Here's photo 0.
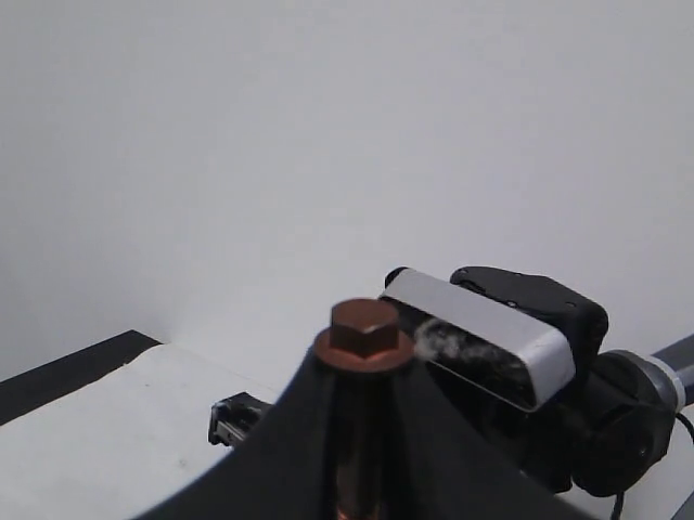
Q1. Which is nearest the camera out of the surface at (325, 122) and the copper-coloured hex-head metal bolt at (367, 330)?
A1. the copper-coloured hex-head metal bolt at (367, 330)

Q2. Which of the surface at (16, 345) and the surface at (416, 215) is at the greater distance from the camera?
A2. the surface at (16, 345)

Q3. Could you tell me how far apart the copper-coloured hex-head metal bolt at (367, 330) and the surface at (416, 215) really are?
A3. approximately 57.1 cm

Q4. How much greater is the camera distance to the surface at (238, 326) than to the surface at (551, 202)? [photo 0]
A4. approximately 20.1 cm

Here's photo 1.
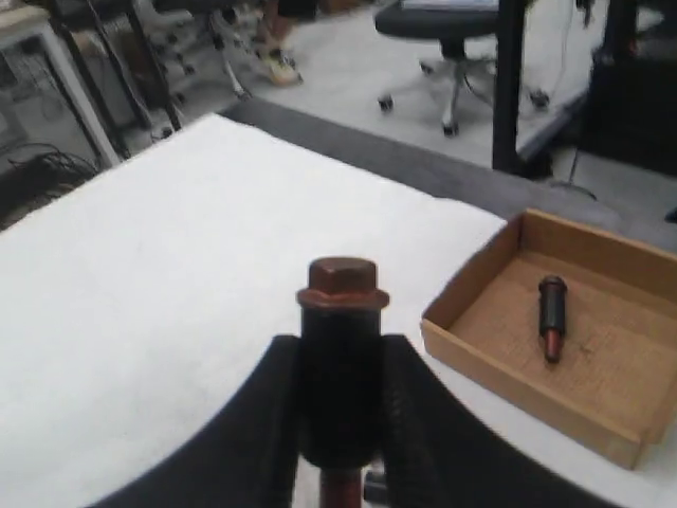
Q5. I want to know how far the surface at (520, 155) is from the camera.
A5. approximately 168.3 cm

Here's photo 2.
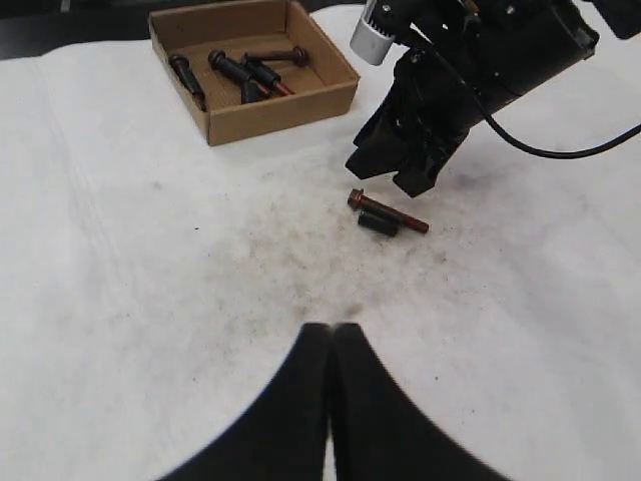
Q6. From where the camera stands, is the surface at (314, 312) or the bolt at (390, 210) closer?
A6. the surface at (314, 312)

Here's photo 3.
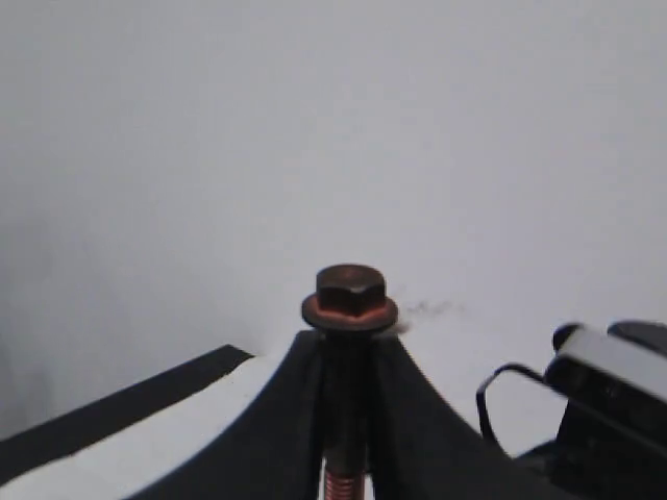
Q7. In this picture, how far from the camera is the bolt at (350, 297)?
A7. approximately 10.8 cm

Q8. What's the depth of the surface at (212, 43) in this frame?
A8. approximately 76.2 cm

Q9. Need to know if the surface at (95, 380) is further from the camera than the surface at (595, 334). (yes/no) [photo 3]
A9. yes

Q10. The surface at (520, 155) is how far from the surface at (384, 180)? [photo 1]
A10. approximately 123.6 cm

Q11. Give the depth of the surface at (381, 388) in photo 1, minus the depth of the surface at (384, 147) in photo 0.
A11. -54.7 cm

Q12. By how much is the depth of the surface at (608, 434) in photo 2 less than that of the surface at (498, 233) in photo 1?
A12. 8.4 cm

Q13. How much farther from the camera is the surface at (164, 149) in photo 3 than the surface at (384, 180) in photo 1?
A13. 26.1 cm

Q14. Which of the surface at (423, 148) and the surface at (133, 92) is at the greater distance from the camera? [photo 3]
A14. the surface at (133, 92)

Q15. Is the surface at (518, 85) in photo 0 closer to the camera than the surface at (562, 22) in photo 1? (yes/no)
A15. yes

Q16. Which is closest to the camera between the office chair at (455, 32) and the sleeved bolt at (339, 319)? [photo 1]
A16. the sleeved bolt

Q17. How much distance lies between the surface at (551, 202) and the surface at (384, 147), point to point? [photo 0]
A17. approximately 20.4 cm

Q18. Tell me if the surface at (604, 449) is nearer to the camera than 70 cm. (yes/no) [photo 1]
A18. yes

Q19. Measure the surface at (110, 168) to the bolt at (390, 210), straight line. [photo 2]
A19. approximately 23.5 cm

